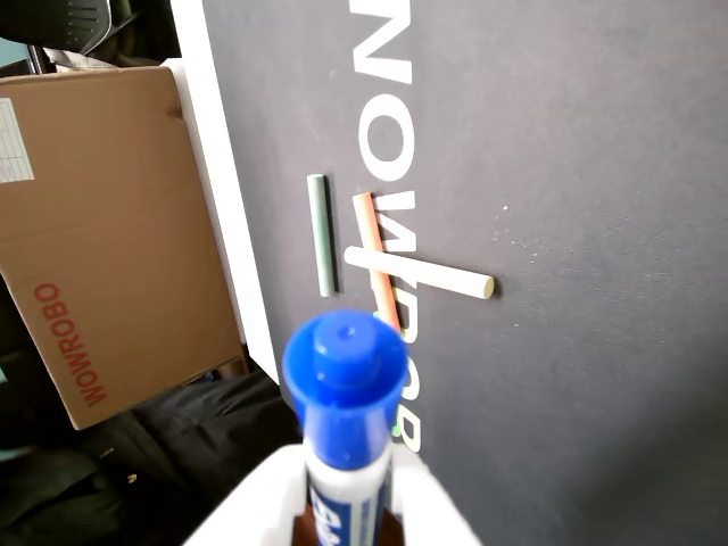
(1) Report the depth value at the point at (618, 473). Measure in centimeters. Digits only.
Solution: 14.4
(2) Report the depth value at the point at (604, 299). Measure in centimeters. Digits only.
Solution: 12.9
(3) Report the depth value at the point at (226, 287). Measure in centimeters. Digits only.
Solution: 54.6
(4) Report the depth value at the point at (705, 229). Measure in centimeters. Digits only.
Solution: 10.3
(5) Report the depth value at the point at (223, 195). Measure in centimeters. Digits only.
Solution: 38.3
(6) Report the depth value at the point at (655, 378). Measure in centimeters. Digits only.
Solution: 12.4
